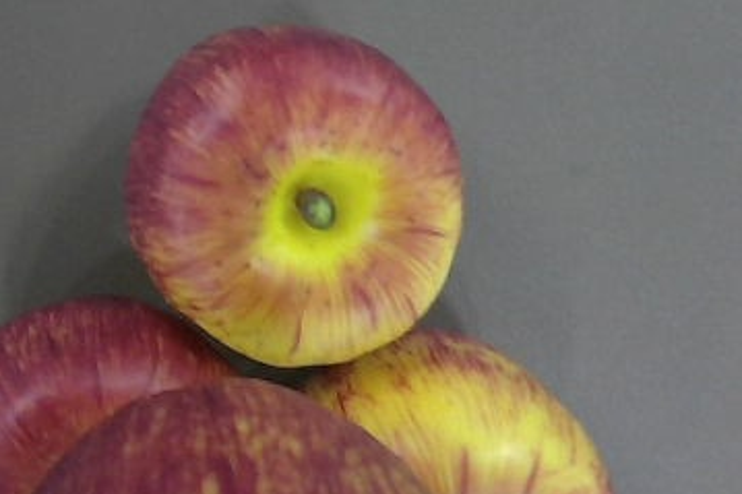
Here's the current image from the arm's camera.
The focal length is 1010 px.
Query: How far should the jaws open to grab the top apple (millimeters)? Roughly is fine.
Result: 64 millimetres.
